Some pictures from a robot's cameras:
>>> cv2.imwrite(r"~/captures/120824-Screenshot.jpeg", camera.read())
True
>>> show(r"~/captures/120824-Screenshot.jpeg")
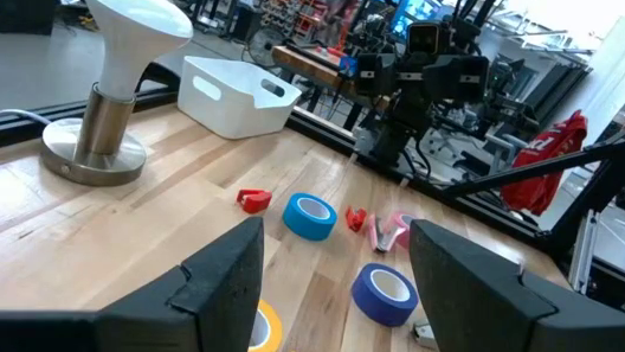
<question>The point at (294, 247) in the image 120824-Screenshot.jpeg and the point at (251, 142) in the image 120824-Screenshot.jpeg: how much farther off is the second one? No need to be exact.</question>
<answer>Around 215 millimeters deeper.</answer>
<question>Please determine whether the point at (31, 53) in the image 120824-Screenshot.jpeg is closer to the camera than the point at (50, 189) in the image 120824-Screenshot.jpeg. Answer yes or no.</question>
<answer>No.</answer>
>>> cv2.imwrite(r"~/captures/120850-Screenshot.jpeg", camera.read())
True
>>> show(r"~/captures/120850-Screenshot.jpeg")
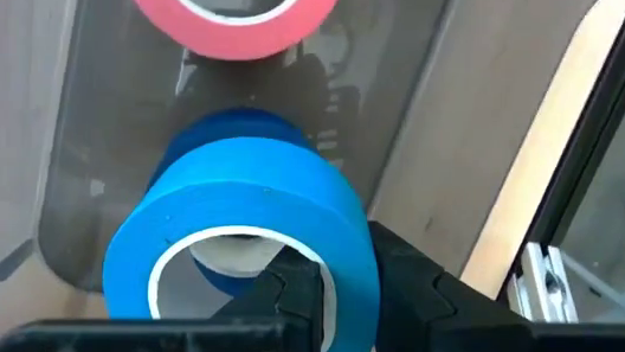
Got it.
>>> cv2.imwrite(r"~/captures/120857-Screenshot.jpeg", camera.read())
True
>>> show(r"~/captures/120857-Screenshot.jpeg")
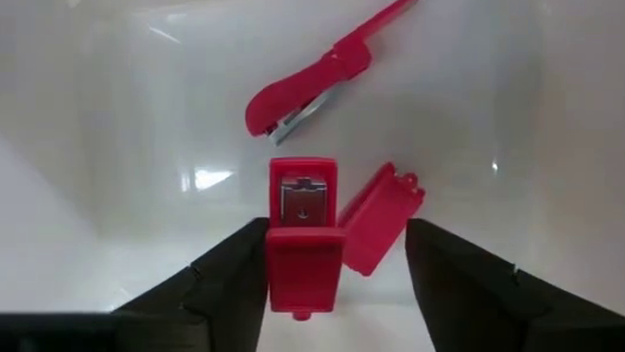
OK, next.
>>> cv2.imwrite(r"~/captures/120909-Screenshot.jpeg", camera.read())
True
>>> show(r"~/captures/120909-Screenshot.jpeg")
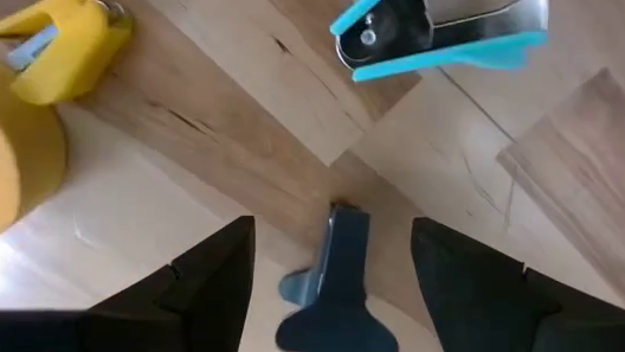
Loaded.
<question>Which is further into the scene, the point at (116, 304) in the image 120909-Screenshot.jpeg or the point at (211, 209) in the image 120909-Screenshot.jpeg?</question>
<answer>Probably the point at (211, 209) in the image 120909-Screenshot.jpeg.</answer>
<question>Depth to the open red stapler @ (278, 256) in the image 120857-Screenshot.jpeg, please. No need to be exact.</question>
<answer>Roughly 96 millimeters from the viewpoint.</answer>
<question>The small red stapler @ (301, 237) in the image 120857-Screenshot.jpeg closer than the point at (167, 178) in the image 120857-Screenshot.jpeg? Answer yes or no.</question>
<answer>Yes.</answer>
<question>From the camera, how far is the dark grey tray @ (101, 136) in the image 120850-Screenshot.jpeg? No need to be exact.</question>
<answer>Depth: 137 millimeters.</answer>
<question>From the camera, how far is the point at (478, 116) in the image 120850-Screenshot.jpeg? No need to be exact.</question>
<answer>That's 169 millimeters.</answer>
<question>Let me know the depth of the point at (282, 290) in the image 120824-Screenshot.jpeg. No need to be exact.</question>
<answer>357 millimeters, roughly.</answer>
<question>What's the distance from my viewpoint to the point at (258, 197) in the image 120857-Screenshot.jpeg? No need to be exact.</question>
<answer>The depth is 159 millimeters.</answer>
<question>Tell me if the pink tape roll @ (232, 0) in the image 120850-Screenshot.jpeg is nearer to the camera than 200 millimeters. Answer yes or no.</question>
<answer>Yes.</answer>
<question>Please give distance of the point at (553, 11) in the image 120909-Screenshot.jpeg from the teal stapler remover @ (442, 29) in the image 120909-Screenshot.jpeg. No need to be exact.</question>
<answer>It comes to 40 millimeters.</answer>
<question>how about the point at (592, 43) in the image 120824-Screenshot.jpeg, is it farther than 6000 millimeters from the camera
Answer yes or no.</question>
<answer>No.</answer>
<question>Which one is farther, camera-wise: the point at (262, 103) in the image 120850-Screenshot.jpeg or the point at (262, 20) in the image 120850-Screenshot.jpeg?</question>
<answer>Farther: the point at (262, 103) in the image 120850-Screenshot.jpeg</answer>
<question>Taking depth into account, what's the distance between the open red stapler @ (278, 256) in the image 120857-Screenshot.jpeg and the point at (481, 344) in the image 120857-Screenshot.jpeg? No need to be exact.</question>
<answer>approx 48 millimeters</answer>
